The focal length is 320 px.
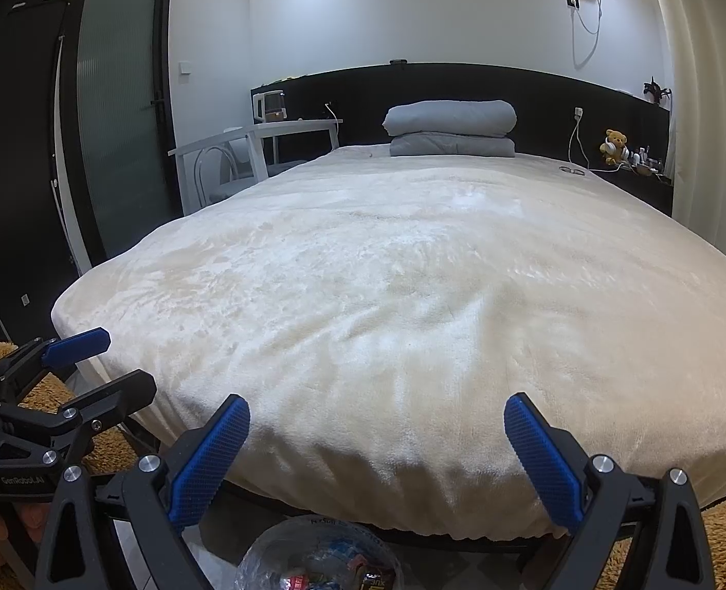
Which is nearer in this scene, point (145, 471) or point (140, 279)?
point (145, 471)

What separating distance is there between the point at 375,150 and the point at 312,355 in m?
1.710

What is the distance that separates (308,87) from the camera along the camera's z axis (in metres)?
1.837

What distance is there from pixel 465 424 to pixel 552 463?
124 millimetres

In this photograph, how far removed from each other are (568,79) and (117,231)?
2.687 meters

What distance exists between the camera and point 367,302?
308mm

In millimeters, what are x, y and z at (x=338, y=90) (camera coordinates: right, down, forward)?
(-175, -1379, 1803)

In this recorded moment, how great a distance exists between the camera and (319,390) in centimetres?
22.7

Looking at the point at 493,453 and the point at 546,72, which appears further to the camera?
the point at 546,72

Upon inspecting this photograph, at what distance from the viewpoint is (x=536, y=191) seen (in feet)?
2.059

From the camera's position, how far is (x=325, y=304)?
315 mm

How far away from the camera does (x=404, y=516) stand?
21.8 cm

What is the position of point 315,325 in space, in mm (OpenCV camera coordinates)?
(-44, 28, 290)

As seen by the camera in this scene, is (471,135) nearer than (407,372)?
No

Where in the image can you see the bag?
[322,582]

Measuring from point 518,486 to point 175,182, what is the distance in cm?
185.5

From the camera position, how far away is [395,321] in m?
0.284

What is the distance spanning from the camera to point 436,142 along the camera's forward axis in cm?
140.3
